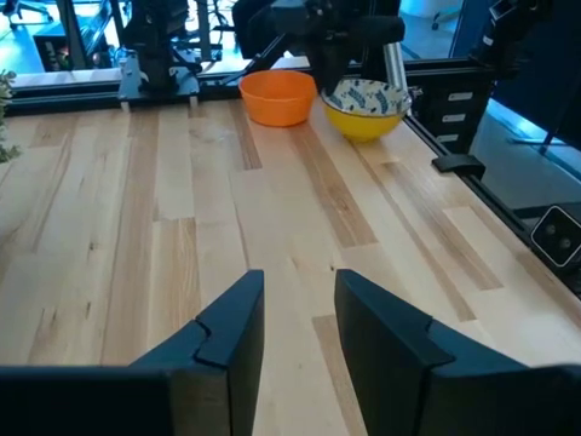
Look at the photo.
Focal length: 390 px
nearer of pixel column 502, row 147 and pixel column 551, row 331: pixel column 551, row 331
measured depth of pixel column 418, row 182: 47.9cm
pixel column 551, row 136 distance to camera: 234.5cm
pixel column 378, row 206 camera distance: 43.8cm
straight-line distance pixel column 502, row 147 to pixel column 213, row 253: 240.0cm
